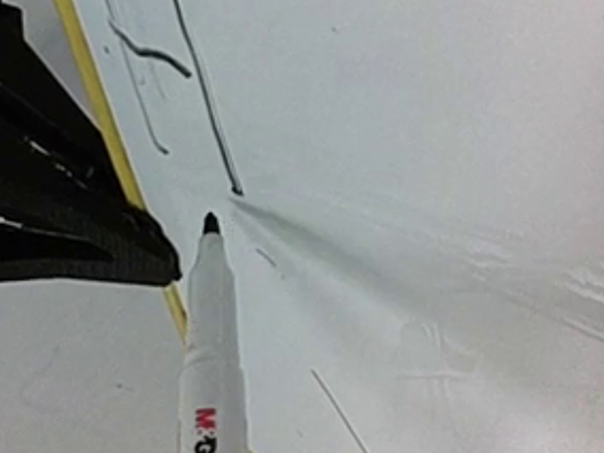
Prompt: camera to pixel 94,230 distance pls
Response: 6.7 inches

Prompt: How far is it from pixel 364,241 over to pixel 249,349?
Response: 3.0 inches

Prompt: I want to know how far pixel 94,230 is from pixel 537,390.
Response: 4.2 inches

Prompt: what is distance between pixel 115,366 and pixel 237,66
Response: 8.7 inches

